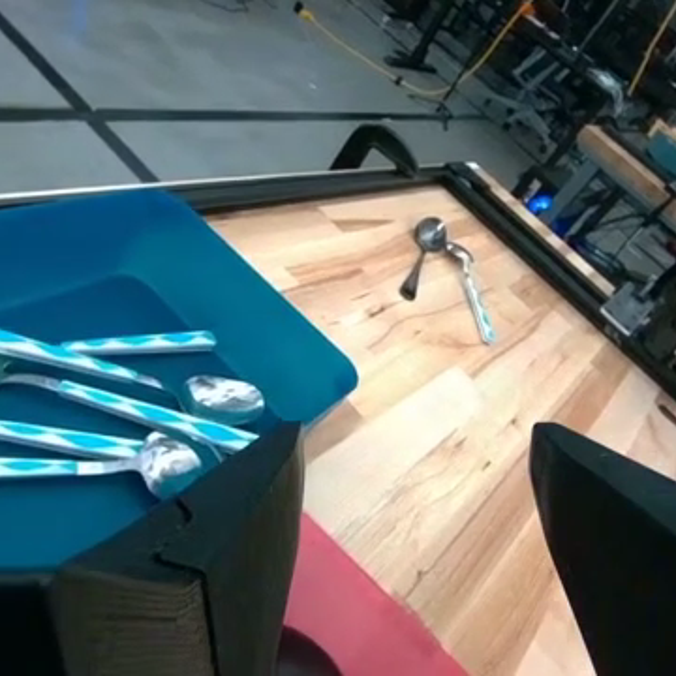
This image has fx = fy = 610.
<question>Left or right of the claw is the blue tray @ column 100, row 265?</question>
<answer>left</answer>
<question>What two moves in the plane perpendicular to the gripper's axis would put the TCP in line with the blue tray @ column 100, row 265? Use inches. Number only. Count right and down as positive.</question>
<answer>-7.0, 1.2</answer>
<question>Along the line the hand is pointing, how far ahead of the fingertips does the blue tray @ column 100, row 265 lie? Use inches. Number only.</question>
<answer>11.1</answer>
